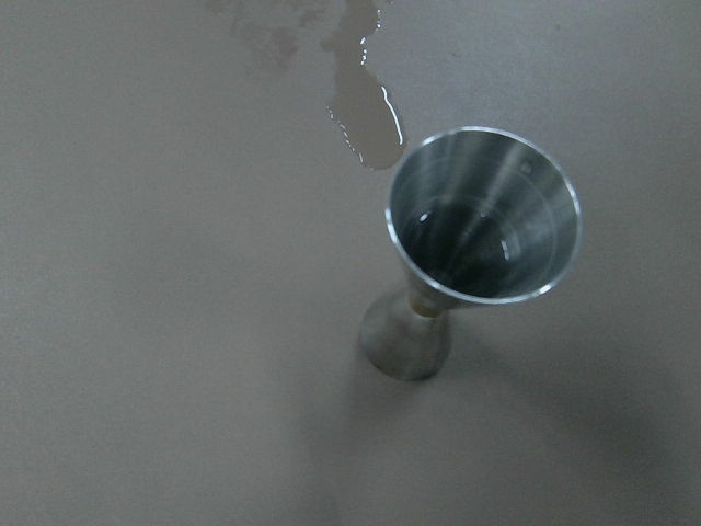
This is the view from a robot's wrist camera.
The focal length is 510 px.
the spot at x=62, y=143 camera distance ... 0.253 metres
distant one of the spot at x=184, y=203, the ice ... not visible
distance the spot at x=678, y=465 to the spot at x=237, y=259 ... 0.213 metres
the steel jigger camera distance ... 0.149 metres
